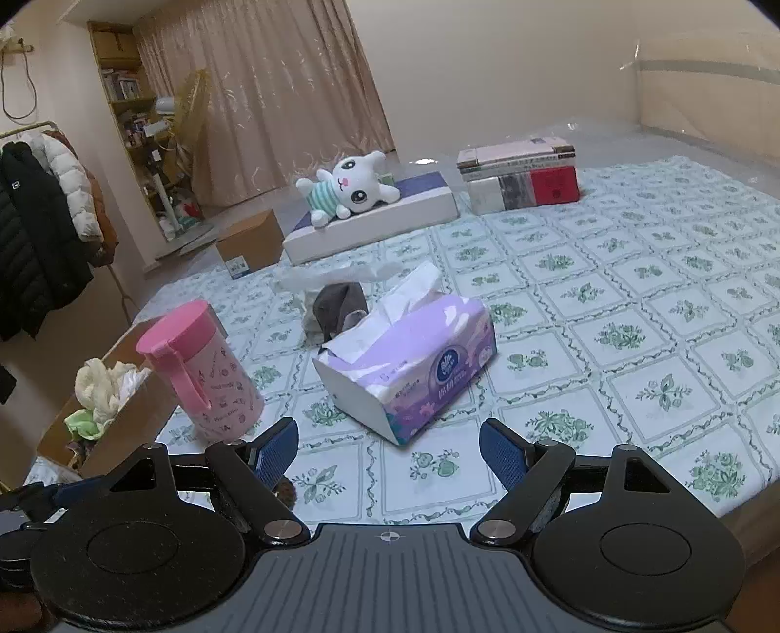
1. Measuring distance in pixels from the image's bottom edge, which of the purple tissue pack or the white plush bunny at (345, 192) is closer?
the purple tissue pack
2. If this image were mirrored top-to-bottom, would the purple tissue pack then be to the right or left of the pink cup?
right
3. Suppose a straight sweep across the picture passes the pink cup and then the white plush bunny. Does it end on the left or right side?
right
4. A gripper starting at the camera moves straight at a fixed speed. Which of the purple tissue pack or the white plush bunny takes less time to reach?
the purple tissue pack
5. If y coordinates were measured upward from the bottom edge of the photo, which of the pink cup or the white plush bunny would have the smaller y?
the pink cup
